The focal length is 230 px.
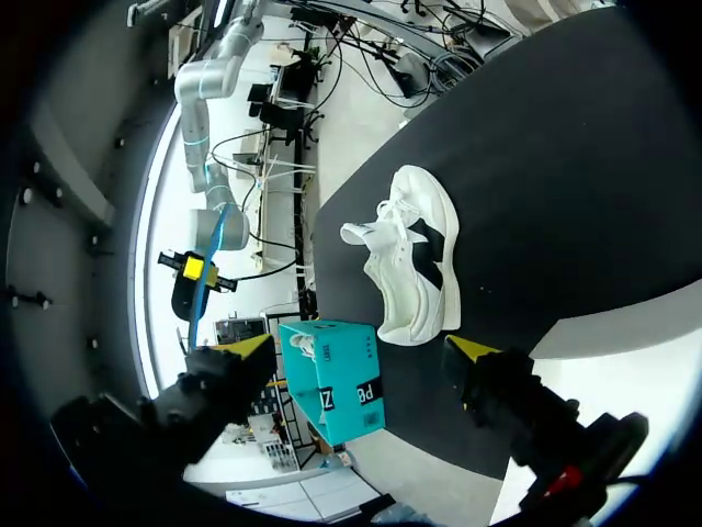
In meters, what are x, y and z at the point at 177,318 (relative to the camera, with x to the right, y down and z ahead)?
(-2.431, 0.824, 2.358)

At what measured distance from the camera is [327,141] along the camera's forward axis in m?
2.779

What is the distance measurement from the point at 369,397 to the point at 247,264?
3000 millimetres

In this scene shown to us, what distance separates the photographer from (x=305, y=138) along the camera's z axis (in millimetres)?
3529

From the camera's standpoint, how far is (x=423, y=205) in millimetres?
328

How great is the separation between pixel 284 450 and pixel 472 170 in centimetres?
375.8

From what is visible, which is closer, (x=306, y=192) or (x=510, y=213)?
(x=510, y=213)

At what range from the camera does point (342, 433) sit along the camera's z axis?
16.78 inches

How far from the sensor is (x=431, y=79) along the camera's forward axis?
2.788 feet

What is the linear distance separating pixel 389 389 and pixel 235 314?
292.3 centimetres

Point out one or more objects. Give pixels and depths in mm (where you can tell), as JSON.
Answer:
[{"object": "white lace-up sneaker", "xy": [416, 258]}, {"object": "teal cardboard shoebox", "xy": [335, 379], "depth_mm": 455}, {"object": "black-matted counter", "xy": [548, 165]}]

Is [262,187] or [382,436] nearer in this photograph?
[382,436]

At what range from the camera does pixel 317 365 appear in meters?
0.445

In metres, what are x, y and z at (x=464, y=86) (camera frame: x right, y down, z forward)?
(0.189, -0.300, 0.287)

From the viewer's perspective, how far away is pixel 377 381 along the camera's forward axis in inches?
19.86

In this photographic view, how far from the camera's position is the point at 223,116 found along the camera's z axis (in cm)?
314.1

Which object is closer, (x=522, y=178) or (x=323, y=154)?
(x=522, y=178)

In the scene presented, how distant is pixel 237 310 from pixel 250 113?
2.801 metres
